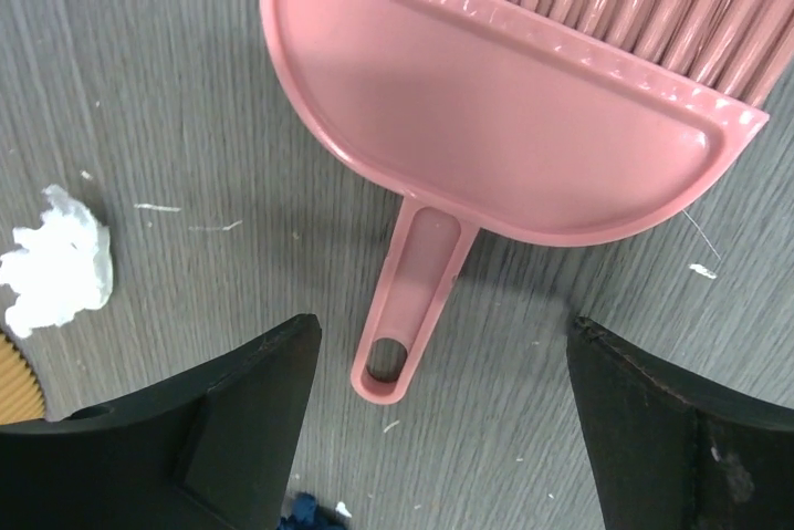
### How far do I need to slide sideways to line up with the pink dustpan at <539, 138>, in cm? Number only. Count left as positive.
-2.5

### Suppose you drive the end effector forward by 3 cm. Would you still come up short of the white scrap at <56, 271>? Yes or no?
No

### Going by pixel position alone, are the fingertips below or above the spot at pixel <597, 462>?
Above

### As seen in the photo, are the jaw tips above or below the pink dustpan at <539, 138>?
Below

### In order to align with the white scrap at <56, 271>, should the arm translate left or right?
left

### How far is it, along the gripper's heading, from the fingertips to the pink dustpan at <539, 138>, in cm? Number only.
1.9

